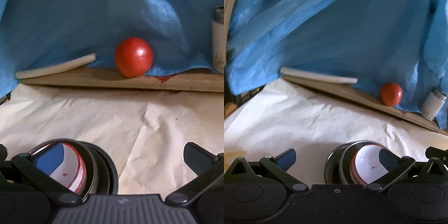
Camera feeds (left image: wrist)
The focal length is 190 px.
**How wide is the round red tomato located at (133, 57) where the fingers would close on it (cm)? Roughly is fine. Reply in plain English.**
Best guess: 7 cm.

